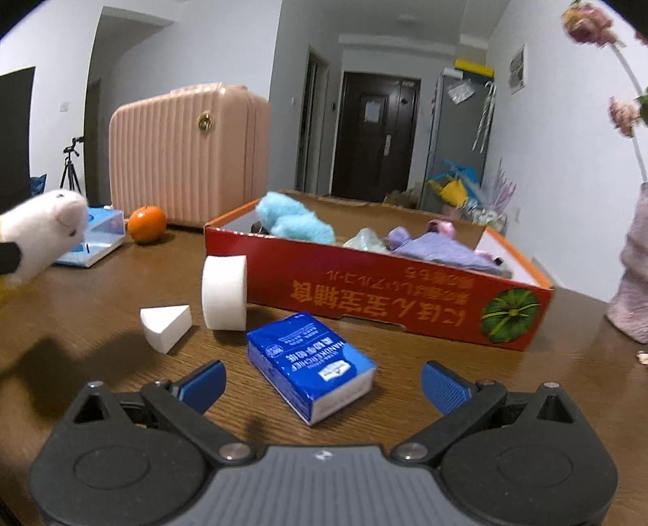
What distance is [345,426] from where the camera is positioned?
168 millimetres

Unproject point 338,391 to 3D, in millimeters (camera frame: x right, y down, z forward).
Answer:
(7, 56, 165)

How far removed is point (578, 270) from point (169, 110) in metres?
1.21

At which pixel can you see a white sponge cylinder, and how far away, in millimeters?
[224,293], 202 millimeters

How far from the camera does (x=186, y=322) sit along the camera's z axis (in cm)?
22.6

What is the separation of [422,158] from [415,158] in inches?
3.90

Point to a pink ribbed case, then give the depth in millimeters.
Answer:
[186, 158], 389 millimeters

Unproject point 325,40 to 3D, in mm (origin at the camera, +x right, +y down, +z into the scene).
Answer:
(7, -3224, 2846)

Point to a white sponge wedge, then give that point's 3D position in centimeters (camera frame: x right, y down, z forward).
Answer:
[166, 323], at (-11.9, 2.4, 20.3)

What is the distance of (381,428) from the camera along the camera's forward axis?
0.17m

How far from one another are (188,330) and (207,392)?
0.14 meters

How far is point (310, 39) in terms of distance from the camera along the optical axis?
2.49 metres

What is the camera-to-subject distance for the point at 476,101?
2.09 m

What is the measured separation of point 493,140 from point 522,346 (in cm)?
260.0

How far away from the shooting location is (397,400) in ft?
0.62

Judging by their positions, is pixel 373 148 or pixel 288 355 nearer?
pixel 288 355

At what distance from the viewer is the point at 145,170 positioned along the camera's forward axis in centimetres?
41.5

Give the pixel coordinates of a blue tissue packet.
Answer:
(312, 364)

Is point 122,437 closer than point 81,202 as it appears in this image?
Yes

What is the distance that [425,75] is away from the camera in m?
3.37

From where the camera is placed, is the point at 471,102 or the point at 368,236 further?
the point at 471,102
